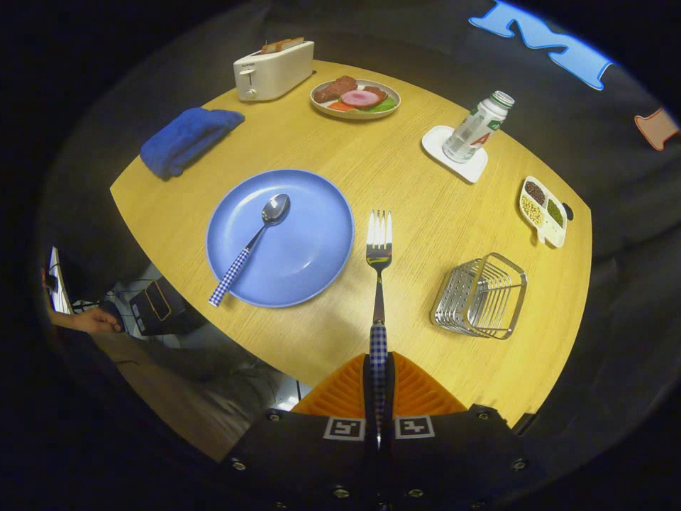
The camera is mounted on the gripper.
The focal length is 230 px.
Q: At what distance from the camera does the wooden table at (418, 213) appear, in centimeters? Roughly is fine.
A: 35 cm
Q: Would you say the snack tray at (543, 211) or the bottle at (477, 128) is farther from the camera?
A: The snack tray
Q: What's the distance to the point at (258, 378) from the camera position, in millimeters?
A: 525 mm
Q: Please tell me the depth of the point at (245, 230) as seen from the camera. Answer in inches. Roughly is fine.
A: 13 in
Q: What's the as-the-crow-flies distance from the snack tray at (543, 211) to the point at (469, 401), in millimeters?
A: 466 mm
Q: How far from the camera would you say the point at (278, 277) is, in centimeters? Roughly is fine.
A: 31 cm
